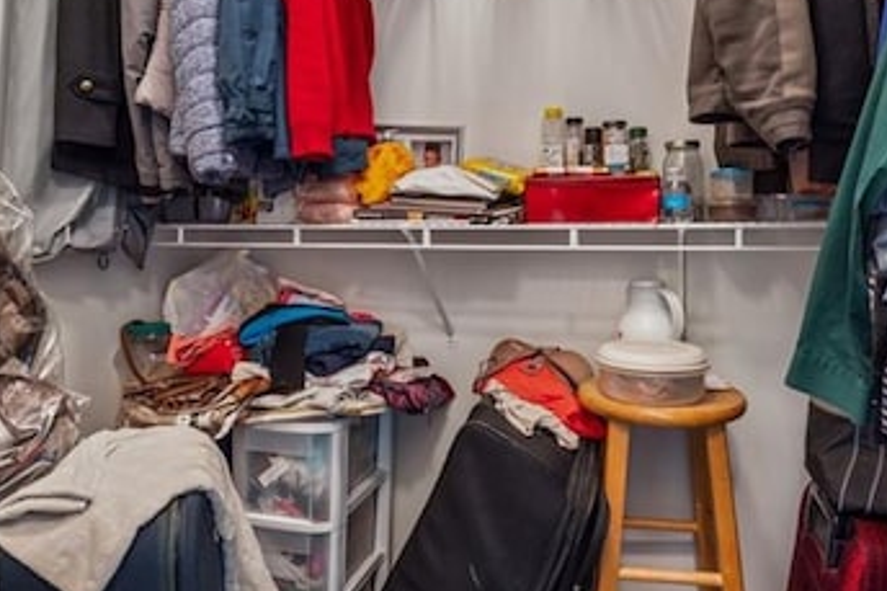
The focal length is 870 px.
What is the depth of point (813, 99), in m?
1.16
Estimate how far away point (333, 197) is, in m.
1.68
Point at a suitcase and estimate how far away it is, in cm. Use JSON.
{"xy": [498, 563], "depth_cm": 137.9}
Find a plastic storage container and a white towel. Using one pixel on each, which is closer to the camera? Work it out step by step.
Plastic storage container: at (318, 514), depth ≈ 147.1 cm
White towel: at (119, 507), depth ≈ 103.1 cm
Comparison: 103.1 < 147.1
Closer: white towel
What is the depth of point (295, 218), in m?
1.73
